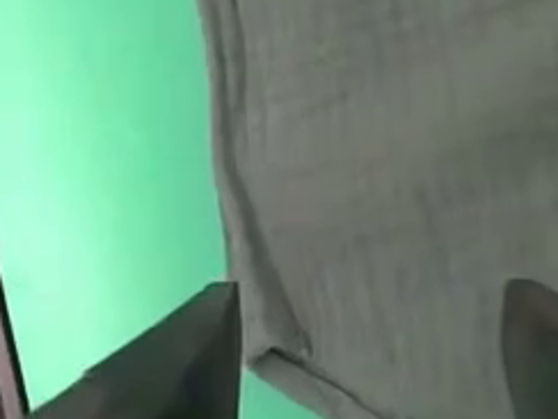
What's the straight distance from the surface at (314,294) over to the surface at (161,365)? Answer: I get 11.5 cm.
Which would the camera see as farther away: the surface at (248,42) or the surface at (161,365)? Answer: The surface at (248,42) is further.
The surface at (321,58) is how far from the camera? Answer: I'd estimate 19.0 cm.
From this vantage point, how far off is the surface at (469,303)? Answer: That's 17.6 cm.
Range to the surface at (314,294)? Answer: 18.8 cm or so.
